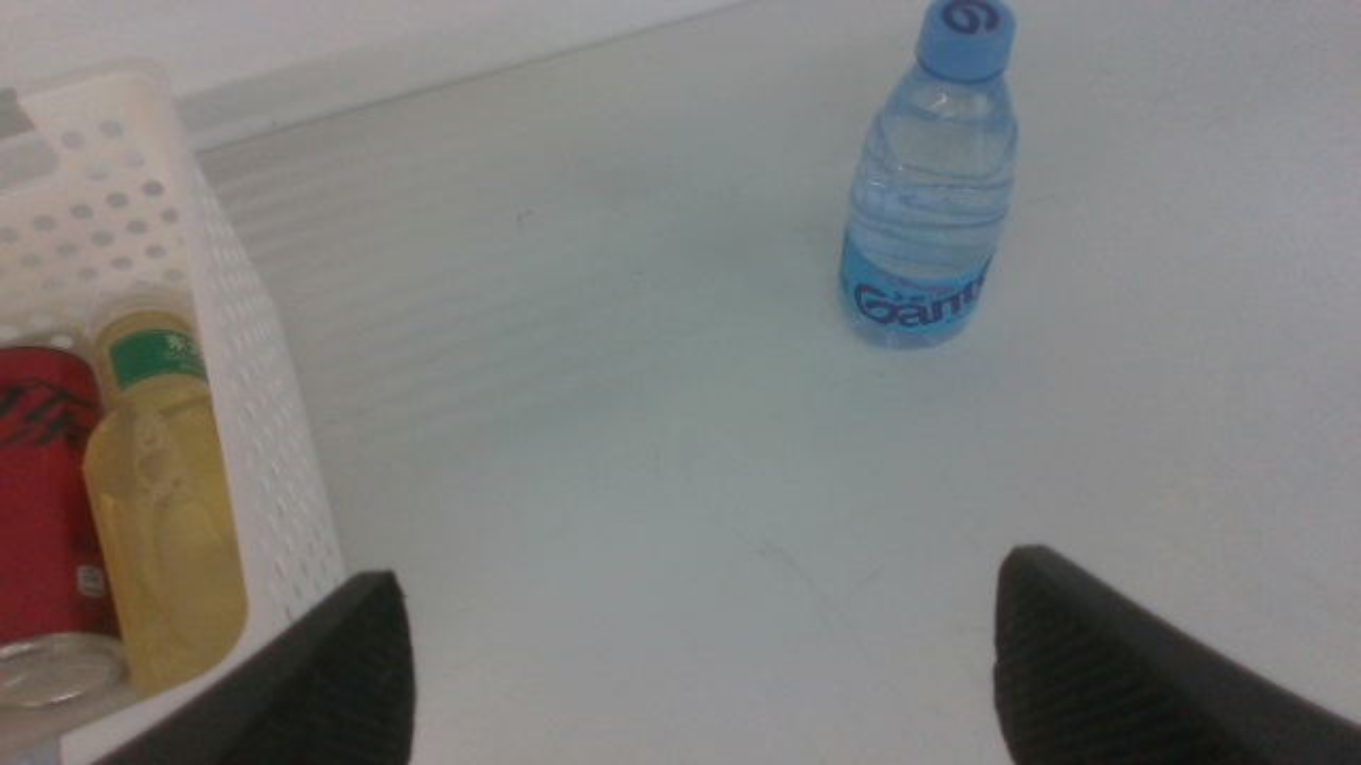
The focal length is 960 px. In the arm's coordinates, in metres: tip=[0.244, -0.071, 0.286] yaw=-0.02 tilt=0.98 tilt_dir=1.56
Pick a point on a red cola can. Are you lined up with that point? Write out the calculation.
Red cola can: at (43, 489)
Where the gripper would land if it went straight down: below the picture
Offset right in the picture ≈ -0.239 m
Offset up in the picture ≈ 0.130 m
Picture right, in the arm's axes = (cos(yaw), sin(yaw)) = (cos(-0.02), sin(-0.02)) = (1.000, -0.020)
Picture up, in the arm's axes = (-sin(yaw), cos(yaw)) = (0.020, 1.000)
Move = offset right * picture right + offset up * picture up = -0.239 * (1.000, -0.020) + 0.130 * (0.020, 1.000) = (-0.236, 0.135) m
New position = tip + move = (0.244, -0.071) + (-0.236, 0.135) = (0.008, 0.064) m
Length of the move = sqrt((-0.236)^2 + 0.135^2) = 0.272 m
Lined up (within 0.02 m)? 0.272 >= 0.02, so no
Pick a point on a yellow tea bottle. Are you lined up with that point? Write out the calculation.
Yellow tea bottle: at (160, 489)
Where the gripper would land if it went straight down: below the picture
Offset right in the picture ≈ -0.196 m
Offset up in the picture ≈ 0.129 m
Picture right, in the arm's axes = (cos(yaw), sin(yaw)) = (cos(-0.02), sin(-0.02)) = (1.000, -0.020)
Picture up, in the arm's axes = (-sin(yaw), cos(yaw)) = (0.020, 1.000)
Move = offset right * picture right + offset up * picture up = -0.196 * (1.000, -0.020) + 0.129 * (0.020, 1.000) = (-0.193, 0.133) m
New position = tip + move = (0.244, -0.071) + (-0.193, 0.133) = (0.051, 0.062) m
Length of the move = sqrt((-0.193)^2 + 0.133^2) = 0.234 m
Lined up (within 0.02 m)? 0.234 >= 0.02, so no
